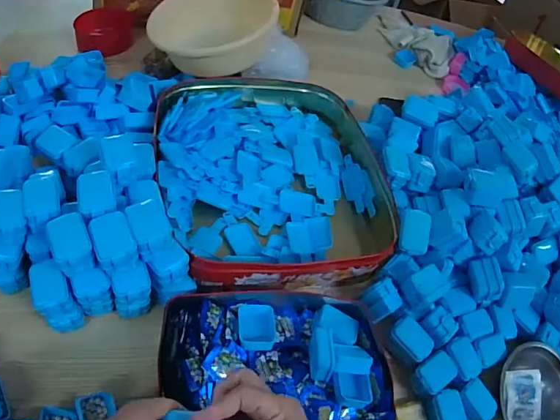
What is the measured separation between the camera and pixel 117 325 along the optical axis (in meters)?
0.510

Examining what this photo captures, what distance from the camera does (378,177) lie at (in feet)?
2.237

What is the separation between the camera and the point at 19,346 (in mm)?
465

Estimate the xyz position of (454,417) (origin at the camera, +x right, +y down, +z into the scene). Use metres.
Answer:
(0.230, 0.249, 0.493)

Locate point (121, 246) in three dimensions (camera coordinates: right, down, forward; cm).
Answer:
(-15.9, 3.5, 43.3)

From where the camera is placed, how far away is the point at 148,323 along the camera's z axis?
0.521 meters

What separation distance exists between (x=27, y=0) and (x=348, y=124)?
0.828 meters

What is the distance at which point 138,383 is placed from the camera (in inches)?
18.86

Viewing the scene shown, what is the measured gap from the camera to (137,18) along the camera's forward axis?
87.3 centimetres

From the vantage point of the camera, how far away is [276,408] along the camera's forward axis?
0.318 metres

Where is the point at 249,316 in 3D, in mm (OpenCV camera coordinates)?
(-35, 124, 515)

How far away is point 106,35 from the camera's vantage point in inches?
34.26

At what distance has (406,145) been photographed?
0.725 m
